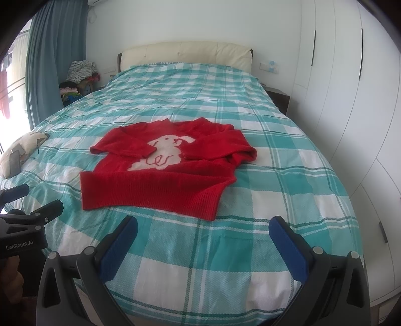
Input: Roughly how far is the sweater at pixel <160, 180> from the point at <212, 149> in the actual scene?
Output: 7.2 inches
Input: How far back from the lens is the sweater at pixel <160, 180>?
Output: 11.3 inches
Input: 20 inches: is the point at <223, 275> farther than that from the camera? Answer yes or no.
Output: No
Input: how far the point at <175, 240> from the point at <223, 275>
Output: 3.7 inches
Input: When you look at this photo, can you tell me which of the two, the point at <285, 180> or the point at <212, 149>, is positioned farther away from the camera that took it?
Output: The point at <212, 149>
